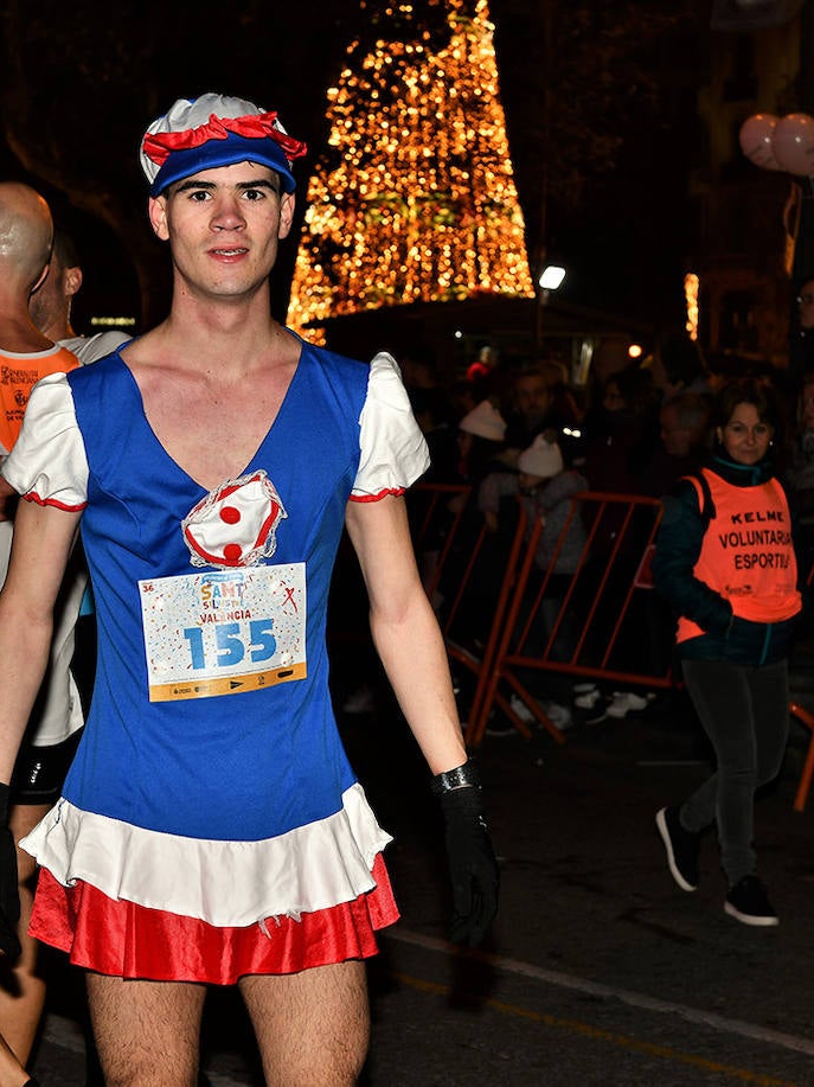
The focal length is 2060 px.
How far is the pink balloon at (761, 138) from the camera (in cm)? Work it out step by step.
Edges: (759, 113), (759, 168)
True size ≈ 37.1 cm
Size in the image = 168 - 113 = 55 px
Distance from the camera = focal length * true size / size in the image = 2060 * 37.1 / 55 = 1389.6 cm
